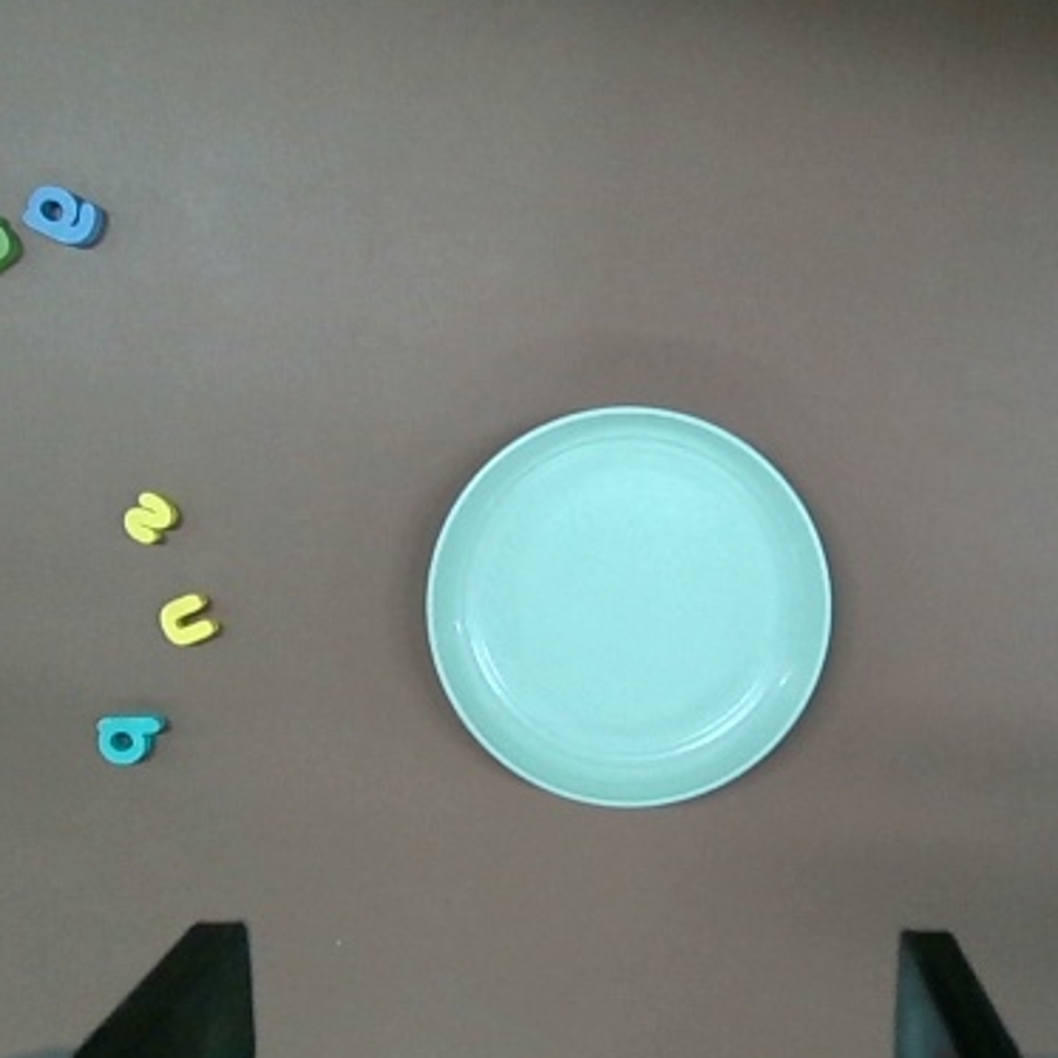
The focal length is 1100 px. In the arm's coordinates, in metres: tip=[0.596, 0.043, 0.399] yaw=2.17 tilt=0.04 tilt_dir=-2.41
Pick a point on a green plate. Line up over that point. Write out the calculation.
Green plate: pixel (628, 577)
Spot straight below the gripper: (632, 613)
Offset right in the picture ≈ -0.002 m
Offset up in the picture ≈ 0.020 m
Picture right, in the arm's axes = (cos(yaw), sin(yaw)) = (cos(2.17), sin(2.17)) = (-0.564, 0.826)
Picture up, in the arm's axes = (-sin(yaw), cos(yaw)) = (-0.826, -0.564)
Move = offset right × picture right + offset up × picture up = -0.002 × (-0.564, 0.826) + 0.020 × (-0.826, -0.564) = (-0.015, -0.013) m
Target = tip + move = (0.596, 0.043) + (-0.015, -0.013) = (0.581, 0.030) m
Length of the move = √((-0.015)² + (-0.013)²) = 0.01985 m
Already lined up (within 0.02 m)? 0.01985 < 0.02, so yes
